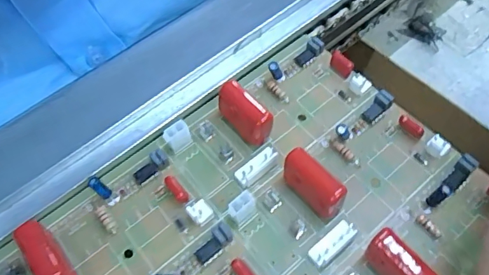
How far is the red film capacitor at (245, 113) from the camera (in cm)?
20.3
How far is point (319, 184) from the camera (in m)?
0.180
